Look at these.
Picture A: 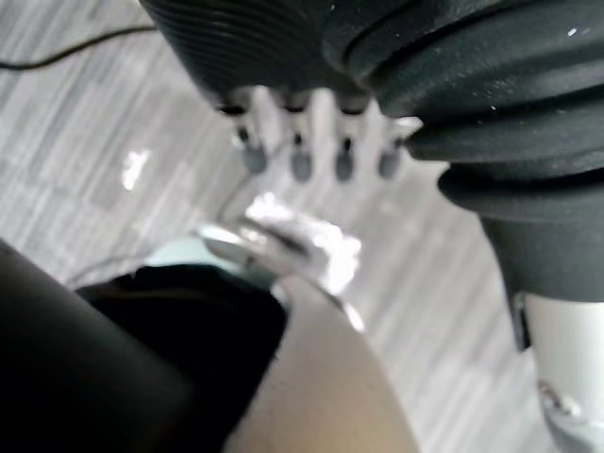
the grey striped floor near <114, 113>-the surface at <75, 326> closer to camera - The surface at <75, 326>
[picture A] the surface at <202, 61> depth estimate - 3 inches
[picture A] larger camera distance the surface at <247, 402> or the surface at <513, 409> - The surface at <513, 409>
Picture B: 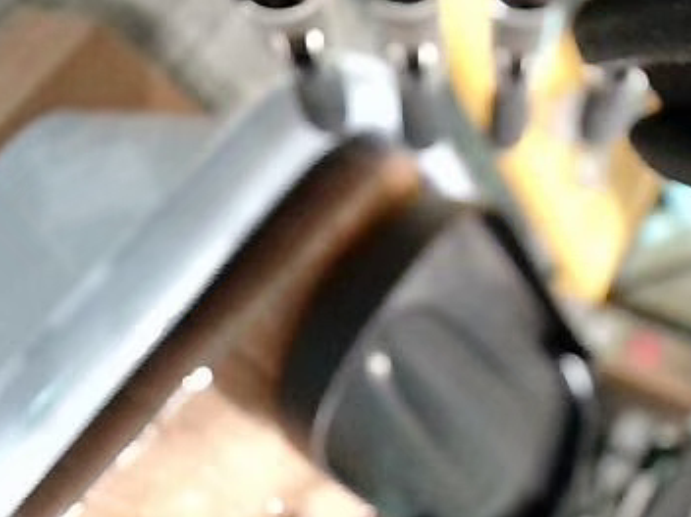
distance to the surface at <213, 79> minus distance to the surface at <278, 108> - 20 inches
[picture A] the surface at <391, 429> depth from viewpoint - 5 inches
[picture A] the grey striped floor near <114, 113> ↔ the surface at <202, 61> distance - 23 inches
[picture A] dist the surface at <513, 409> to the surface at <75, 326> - 38 inches
